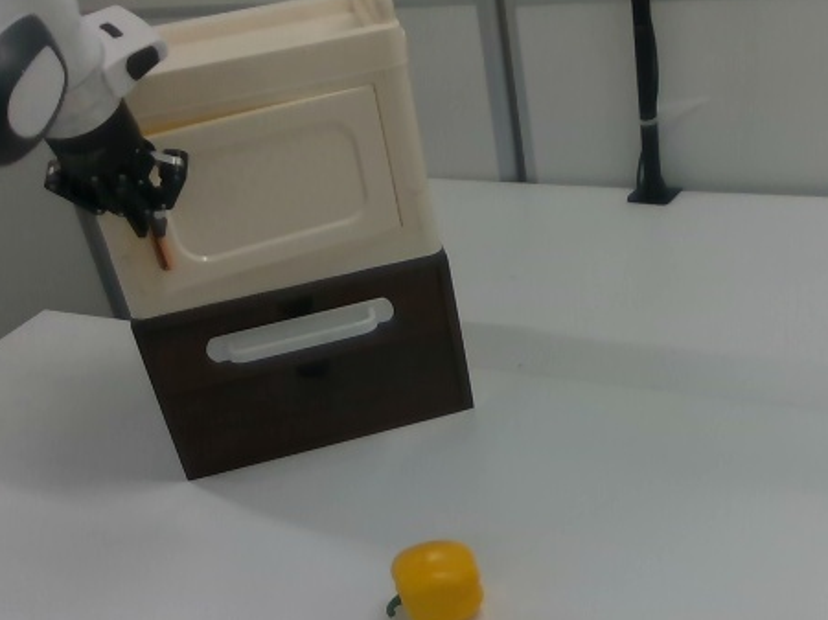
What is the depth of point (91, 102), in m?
0.902
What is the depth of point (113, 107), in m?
0.925
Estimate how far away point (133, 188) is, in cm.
102.3
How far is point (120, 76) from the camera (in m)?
0.918
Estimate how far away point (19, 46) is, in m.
0.791
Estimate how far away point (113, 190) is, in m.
1.036
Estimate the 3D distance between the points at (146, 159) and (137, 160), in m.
0.008
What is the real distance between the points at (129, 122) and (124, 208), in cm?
11.3
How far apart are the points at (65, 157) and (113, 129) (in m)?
0.051
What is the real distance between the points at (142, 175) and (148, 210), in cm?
5.0
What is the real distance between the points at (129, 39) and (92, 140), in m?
0.089
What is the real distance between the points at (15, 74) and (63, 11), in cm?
8.4
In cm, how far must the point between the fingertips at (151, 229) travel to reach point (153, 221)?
2.9
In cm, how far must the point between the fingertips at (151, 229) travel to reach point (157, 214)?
3.5
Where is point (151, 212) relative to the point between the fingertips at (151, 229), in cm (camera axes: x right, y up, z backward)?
1.4, 0.8, 4.2
